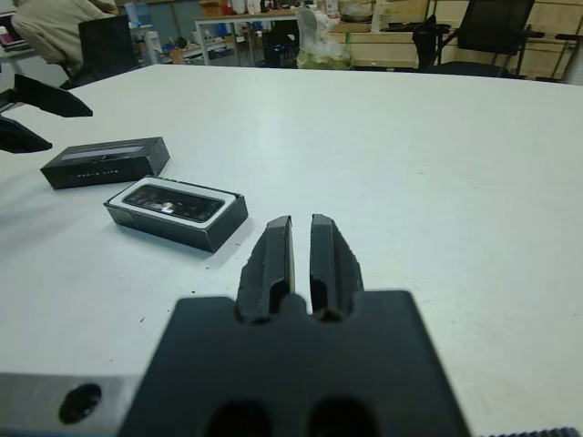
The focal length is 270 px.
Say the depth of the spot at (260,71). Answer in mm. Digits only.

658

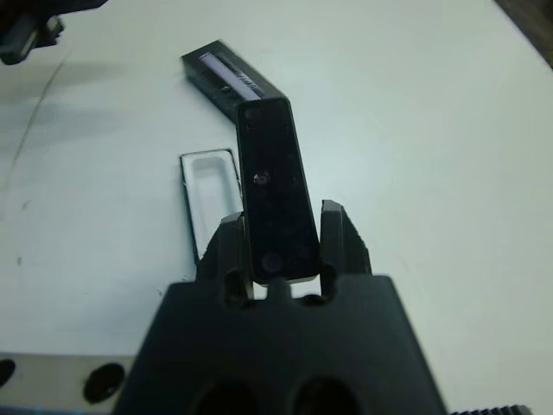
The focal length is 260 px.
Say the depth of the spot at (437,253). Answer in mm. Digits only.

250

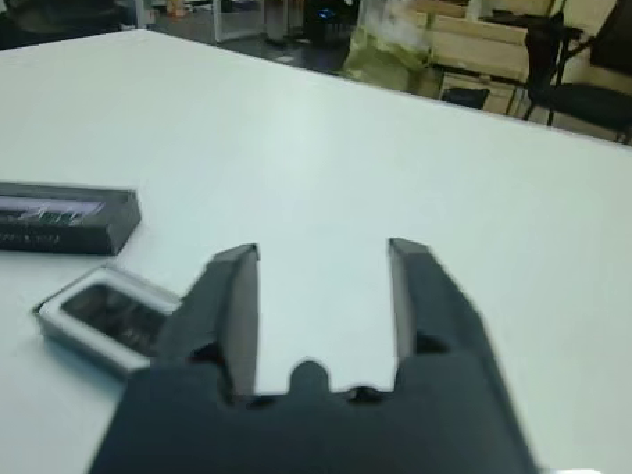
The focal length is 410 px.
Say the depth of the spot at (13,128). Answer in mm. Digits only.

453

